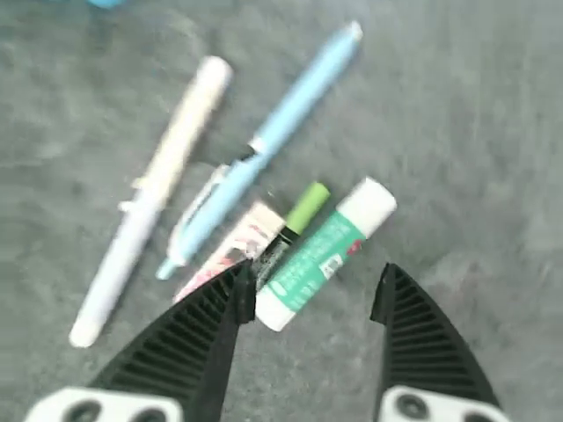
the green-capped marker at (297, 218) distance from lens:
7 in
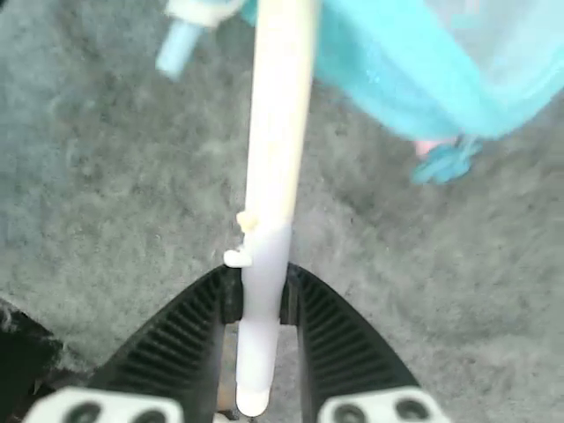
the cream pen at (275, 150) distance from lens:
4 in
